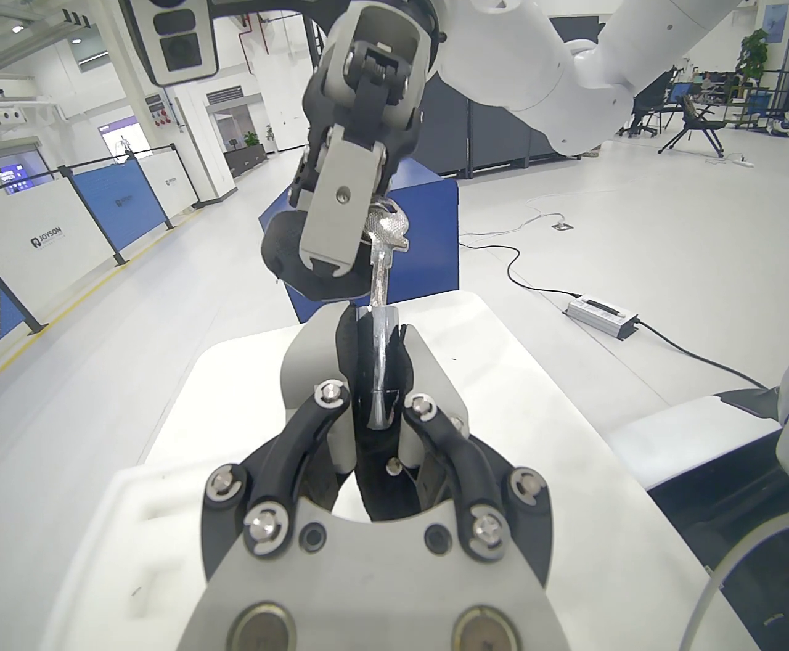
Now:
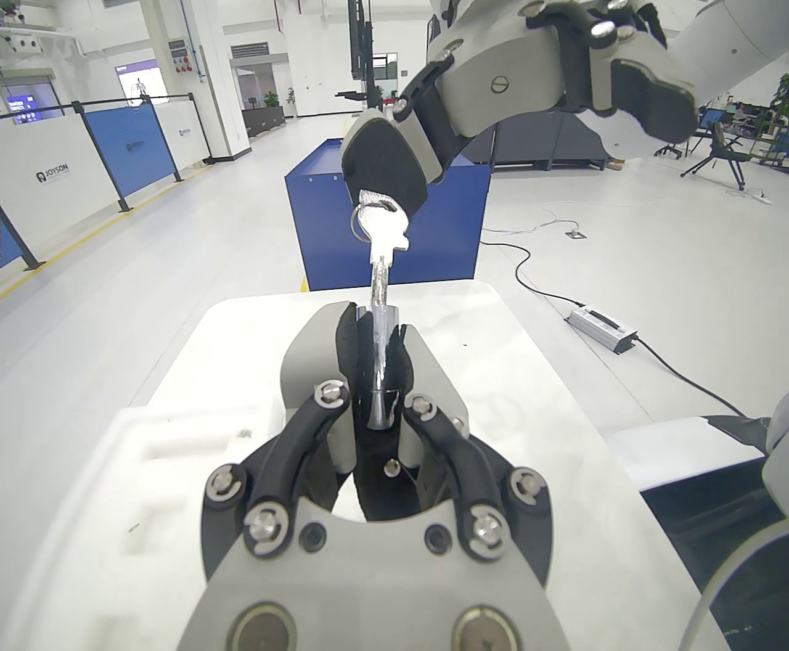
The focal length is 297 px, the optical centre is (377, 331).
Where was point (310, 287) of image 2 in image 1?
[300, 320]
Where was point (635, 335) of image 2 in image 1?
[636, 319]
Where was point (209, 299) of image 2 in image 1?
[209, 340]
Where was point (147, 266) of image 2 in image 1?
[146, 315]
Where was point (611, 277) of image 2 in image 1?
[604, 264]
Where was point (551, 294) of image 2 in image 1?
[546, 289]
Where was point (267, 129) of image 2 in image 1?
[250, 167]
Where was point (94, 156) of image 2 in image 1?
[85, 215]
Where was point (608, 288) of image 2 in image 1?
[603, 274]
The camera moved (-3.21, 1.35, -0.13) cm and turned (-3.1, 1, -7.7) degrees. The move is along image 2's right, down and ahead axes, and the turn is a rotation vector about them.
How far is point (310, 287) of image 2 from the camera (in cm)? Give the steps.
Match in image 1: (300, 320)
Lens distortion: small
With the camera's turn undone = (300, 320) rotated by (3.1, -1, 7.7) degrees = (297, 293)
Parallax in x = 297 - 310 = -13 px
Pixels from centre = 297 - 377 = -80 px
Depth = (focal length * move right - pixels from centre * move ahead) / parallax = (297 * (-3.21) - (-80) * (-0.13)) / (-13) = (-953.37 - 10.4) / (-13) = -963.77 / (-13) = 74.1 cm
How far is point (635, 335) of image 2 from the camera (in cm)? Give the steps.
Match in image 1: (636, 319)
Lens distortion: too large to triangulate
Depth: about 128.7 cm
